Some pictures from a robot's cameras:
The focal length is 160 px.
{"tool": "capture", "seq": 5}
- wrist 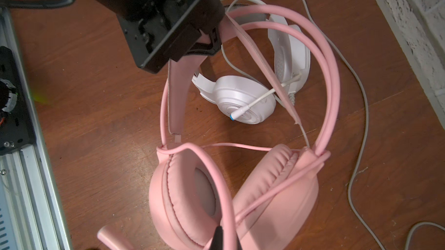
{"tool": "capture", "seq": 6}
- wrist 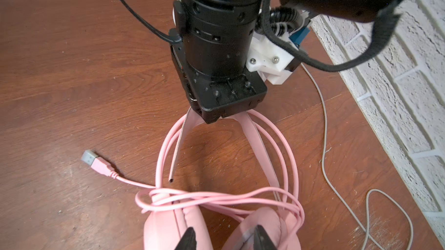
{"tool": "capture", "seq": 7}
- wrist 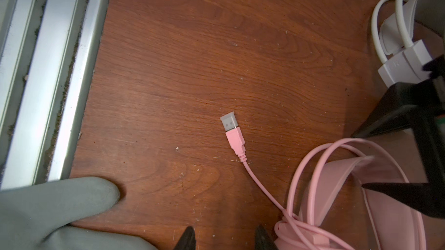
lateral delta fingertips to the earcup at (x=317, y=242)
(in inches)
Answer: 3.2 inches right.
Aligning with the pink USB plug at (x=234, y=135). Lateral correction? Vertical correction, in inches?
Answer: 0.5 inches right, then 0.4 inches up.
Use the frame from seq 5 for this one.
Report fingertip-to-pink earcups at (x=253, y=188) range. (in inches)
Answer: About 1.7 inches.
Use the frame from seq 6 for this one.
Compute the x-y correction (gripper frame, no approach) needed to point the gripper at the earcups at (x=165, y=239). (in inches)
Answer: 1.8 inches left, then 1.3 inches down.
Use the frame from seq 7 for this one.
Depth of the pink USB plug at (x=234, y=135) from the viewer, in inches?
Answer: About 7.2 inches.
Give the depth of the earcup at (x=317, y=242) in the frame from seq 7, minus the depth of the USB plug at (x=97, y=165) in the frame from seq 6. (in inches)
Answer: -3.4 inches.
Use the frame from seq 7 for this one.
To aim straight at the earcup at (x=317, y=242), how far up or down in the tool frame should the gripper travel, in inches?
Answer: 1.9 inches down.
